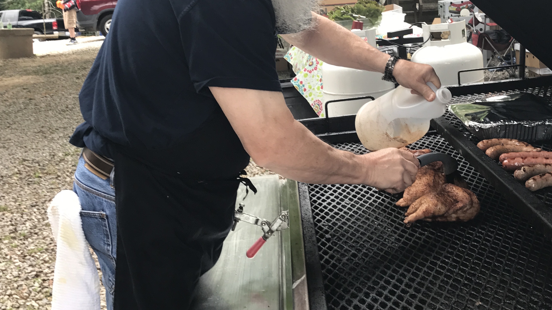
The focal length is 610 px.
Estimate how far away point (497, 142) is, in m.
2.352
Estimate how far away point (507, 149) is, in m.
2.270
